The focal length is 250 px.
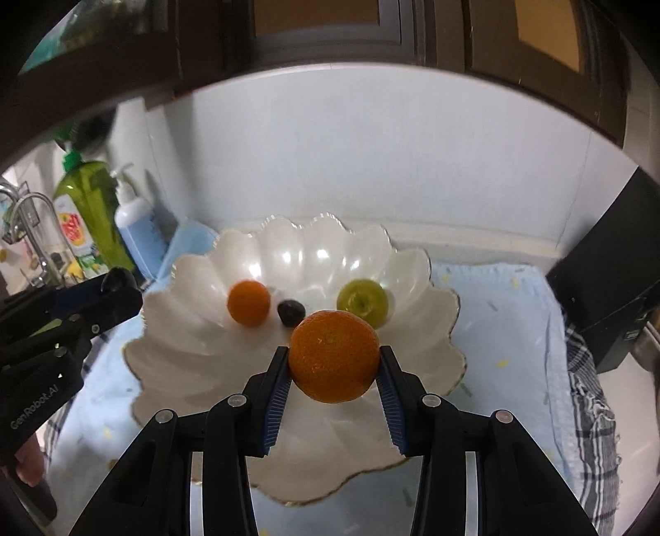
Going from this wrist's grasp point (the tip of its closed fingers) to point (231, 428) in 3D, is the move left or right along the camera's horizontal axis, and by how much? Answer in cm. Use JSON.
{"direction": "left", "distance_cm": 3.1}

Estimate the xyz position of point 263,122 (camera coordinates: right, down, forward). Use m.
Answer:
(-0.076, -0.176, 0.230)

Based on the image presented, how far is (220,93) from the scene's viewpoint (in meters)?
0.204

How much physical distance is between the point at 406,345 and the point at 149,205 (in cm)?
36.3

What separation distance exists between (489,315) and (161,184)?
1.520 ft

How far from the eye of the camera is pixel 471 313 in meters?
0.249

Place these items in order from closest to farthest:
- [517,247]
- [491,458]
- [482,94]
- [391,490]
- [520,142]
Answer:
[491,458] < [391,490] < [482,94] < [520,142] < [517,247]

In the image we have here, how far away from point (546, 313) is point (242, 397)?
1.027ft

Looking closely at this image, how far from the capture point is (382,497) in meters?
0.133

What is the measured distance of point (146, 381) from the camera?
15.0cm

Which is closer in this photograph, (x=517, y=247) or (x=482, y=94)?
(x=482, y=94)

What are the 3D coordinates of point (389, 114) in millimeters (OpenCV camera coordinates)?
(56, -172, 213)

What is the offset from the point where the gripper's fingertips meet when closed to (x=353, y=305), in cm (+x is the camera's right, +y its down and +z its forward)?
(1.6, -1.7, 9.3)

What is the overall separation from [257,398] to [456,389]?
0.609 ft

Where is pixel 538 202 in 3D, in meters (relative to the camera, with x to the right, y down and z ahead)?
(0.270, -0.107, 0.241)

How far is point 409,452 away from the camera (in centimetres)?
6.3

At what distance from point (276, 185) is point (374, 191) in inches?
4.62

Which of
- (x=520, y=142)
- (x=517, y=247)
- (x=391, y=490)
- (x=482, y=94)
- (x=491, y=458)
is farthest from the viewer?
(x=517, y=247)

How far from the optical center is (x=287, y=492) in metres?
0.096

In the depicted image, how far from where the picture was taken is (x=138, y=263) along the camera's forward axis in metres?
0.299

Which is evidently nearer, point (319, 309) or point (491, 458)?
point (491, 458)

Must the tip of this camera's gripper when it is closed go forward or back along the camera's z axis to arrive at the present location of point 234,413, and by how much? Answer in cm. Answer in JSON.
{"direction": "back", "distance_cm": 6.0}

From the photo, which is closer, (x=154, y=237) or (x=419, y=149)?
(x=419, y=149)

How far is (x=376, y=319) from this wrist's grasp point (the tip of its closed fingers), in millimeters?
100

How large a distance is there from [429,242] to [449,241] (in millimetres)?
27

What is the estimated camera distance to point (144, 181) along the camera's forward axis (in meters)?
0.282

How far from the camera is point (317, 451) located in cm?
14.7
